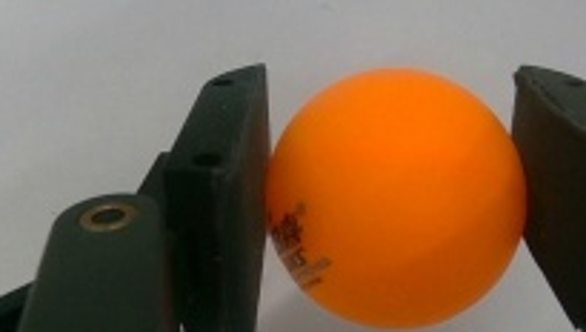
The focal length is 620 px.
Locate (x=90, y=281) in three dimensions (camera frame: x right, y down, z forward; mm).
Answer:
(-21, 12, 68)

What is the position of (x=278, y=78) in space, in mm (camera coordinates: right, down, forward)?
(-3, -24, 169)

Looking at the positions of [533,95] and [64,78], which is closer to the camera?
[533,95]

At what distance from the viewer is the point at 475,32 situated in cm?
17.9

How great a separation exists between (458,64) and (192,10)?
0.077 meters

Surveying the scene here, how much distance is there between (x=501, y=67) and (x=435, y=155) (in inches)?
3.99

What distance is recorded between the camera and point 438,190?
0.277ft

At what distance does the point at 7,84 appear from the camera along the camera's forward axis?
6.47 inches

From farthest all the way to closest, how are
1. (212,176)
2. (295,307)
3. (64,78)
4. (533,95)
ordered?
(64,78)
(295,307)
(533,95)
(212,176)

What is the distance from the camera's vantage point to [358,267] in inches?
3.40

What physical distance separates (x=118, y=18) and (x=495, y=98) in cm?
10.6

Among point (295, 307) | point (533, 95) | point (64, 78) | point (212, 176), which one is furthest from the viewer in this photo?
point (64, 78)

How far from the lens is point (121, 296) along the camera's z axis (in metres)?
0.066

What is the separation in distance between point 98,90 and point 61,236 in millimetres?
95

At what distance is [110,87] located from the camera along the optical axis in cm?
16.5

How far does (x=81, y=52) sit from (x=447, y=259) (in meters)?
0.123

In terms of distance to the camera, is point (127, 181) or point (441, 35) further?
point (441, 35)

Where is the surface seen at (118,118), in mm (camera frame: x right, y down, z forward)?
(-43, -12, 161)

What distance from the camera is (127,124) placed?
0.161m

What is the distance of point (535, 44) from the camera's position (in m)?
0.178

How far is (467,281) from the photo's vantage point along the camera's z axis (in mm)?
87
